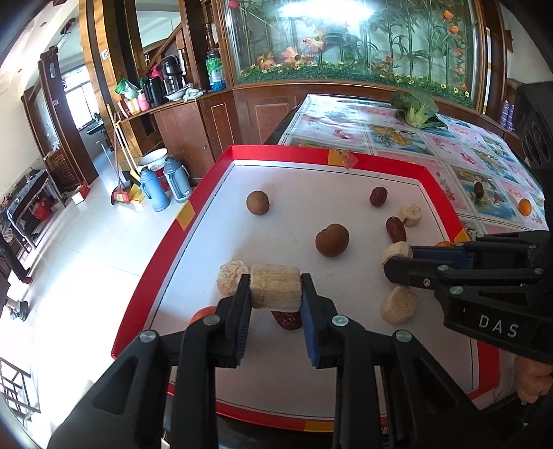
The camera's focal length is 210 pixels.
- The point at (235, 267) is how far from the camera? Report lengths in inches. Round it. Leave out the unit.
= 5
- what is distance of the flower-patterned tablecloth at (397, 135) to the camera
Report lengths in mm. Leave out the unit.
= 351
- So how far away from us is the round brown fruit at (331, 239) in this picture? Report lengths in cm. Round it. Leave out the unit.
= 15
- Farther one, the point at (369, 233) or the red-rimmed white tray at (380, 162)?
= red-rimmed white tray at (380, 162)
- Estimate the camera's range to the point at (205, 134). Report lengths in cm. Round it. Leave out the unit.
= 127
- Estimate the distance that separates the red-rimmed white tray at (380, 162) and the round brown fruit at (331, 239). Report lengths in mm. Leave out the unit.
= 148
